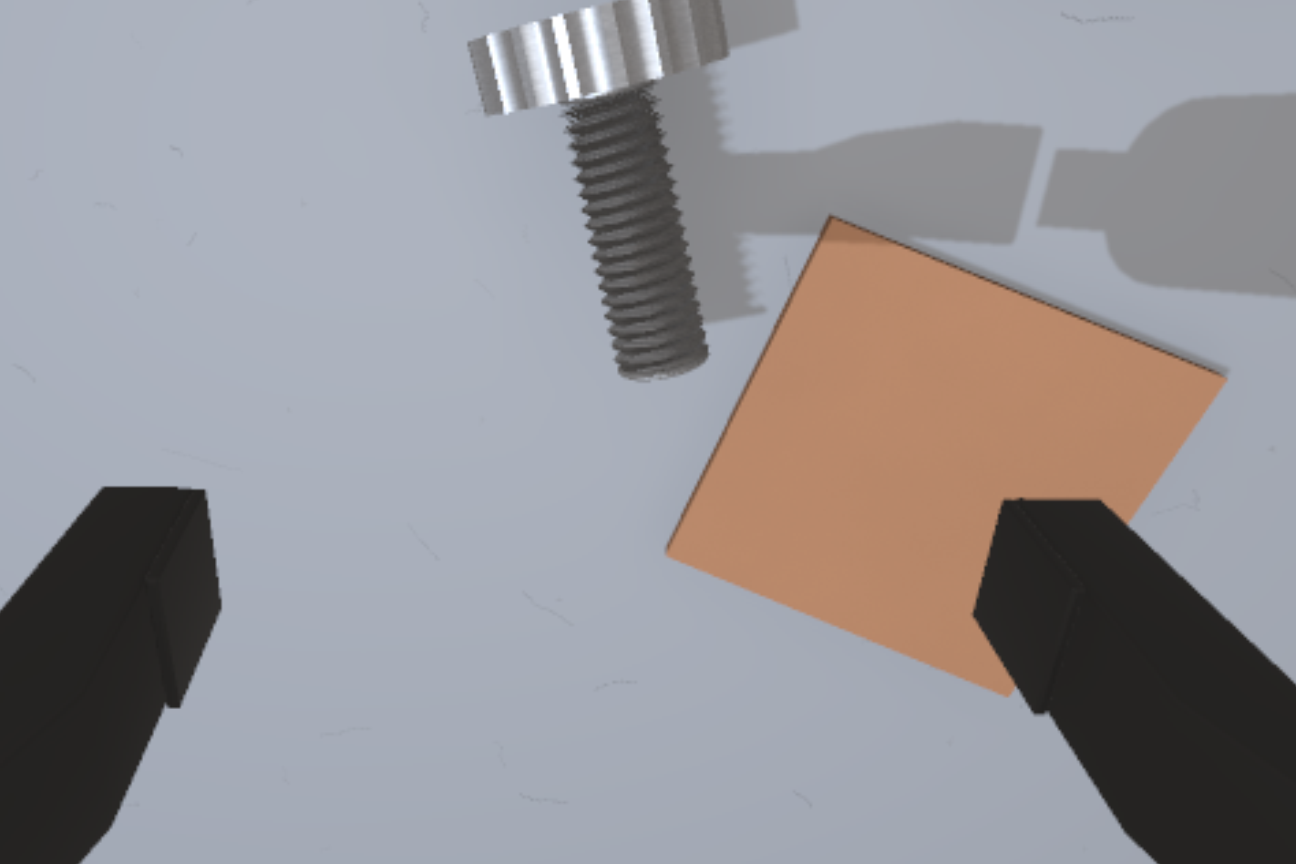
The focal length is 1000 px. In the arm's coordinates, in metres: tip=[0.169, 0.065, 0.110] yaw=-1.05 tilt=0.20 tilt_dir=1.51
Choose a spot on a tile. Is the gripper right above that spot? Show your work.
Tile: pixel (922, 444)
Spot straight below the gripper: (645, 315)
Gap right in the image ~ 0.063 m
Gap up in the image ~ -0.033 m
Image right, in the arm's axes = (cos(yaw), sin(yaw)) = (cos(-1.05), sin(-1.05)) = (0.498, -0.867)
Image up, in the arm's axes = (-sin(yaw), cos(yaw)) = (0.867, 0.498)
Move = gap right * image right + gap up * image up = 0.063 * (0.498, -0.867) + (-0.033) * (0.867, 0.498) = (0.003, -0.071) m
Target = tip + move = (0.169, 0.065) + (0.003, -0.071) = (0.172, -0.006) m
Distance to move = sqrt(0.003**2 + (-0.071)**2) = 0.071 m
Lined up (within 0.02 m)? 0.071 >= 0.02, so no
